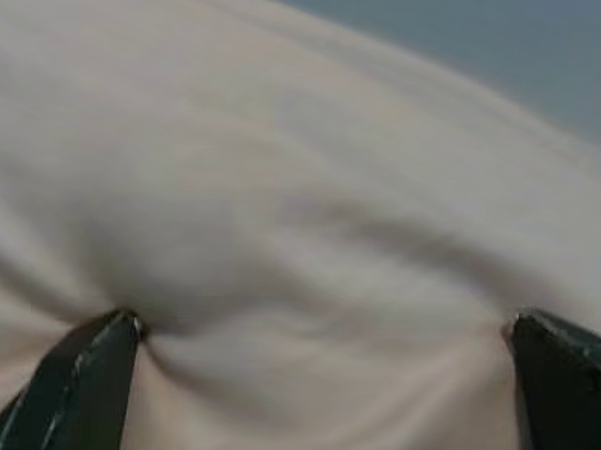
Is distance camera to pixel (325, 225) smaller than 0.05 metres? no
Is distance camera to pixel (284, 359) smaller than 0.2 metres? yes
Is distance camera to pixel (333, 347) smaller than 0.05 metres? no
Is distance camera to pixel (3, 348) smaller than 0.18 metres? yes
Is distance camera to pixel (528, 293) smaller than 0.3 metres? yes
Is distance camera to pixel (212, 157) smaller than 0.08 metres? no
